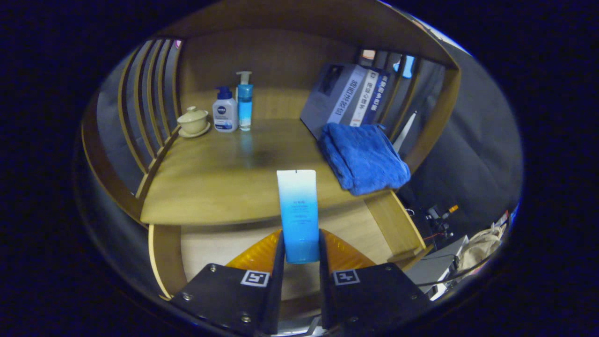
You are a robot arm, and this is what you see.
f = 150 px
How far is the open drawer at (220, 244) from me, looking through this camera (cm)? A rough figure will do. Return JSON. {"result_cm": 26}
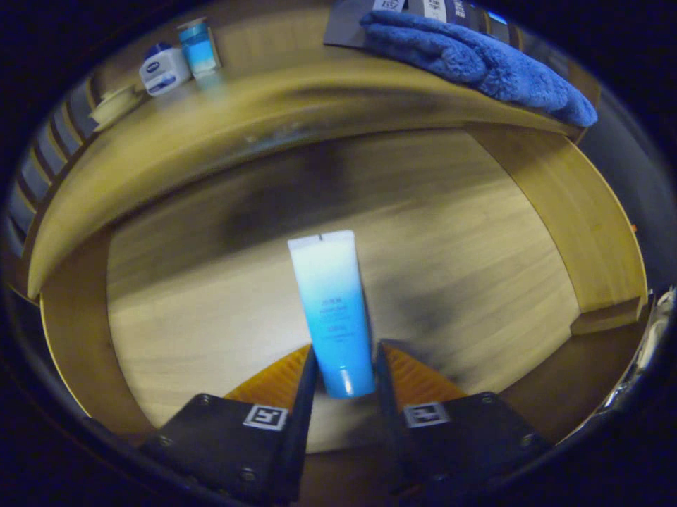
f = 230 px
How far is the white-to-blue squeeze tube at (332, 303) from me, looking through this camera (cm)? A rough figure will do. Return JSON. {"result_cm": 12}
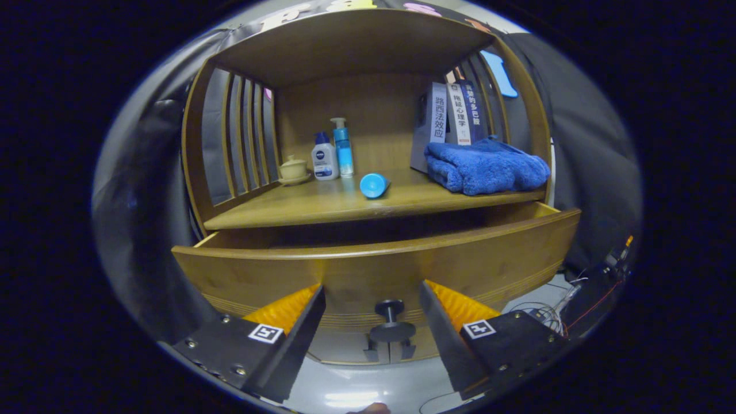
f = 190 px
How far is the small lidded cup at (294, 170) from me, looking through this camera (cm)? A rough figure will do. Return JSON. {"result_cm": 43}
